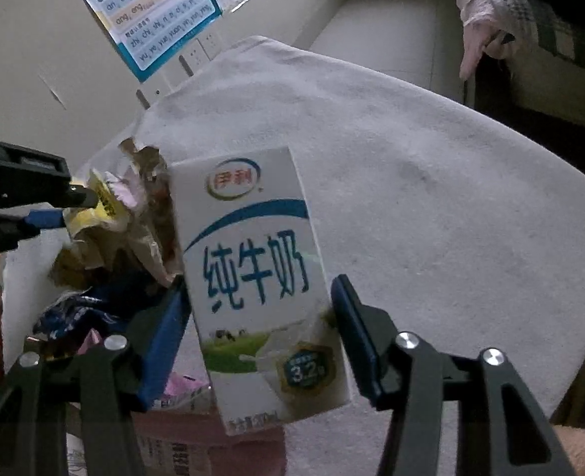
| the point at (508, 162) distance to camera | 186 mm |
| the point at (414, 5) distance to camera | 1232 mm |
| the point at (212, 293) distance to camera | 96 mm |
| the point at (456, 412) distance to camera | 125 mm |
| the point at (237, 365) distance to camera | 96 mm |
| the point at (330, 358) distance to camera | 101 mm |
